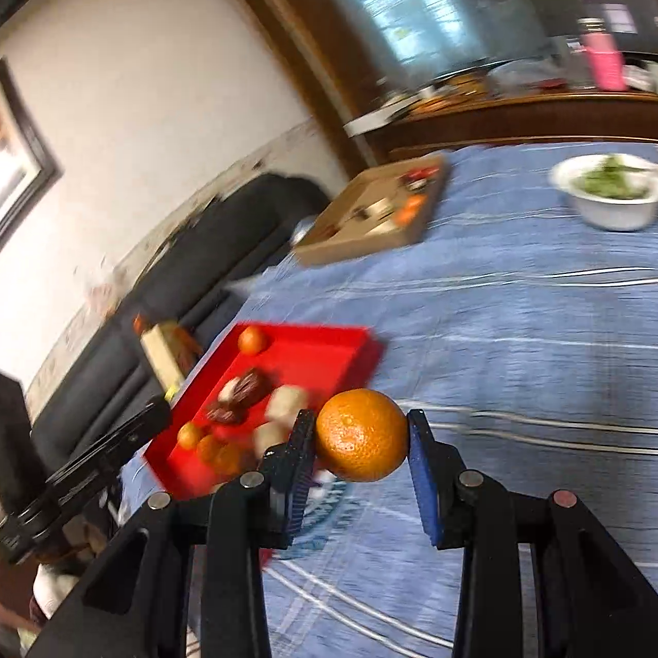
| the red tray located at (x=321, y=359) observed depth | 32.9 cm |
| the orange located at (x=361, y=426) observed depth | 9.8 cm |
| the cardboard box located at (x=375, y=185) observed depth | 62.3 cm |
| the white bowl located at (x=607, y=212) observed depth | 23.1 cm |
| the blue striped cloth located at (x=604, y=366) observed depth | 17.8 cm |
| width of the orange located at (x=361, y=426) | 3.1 cm |
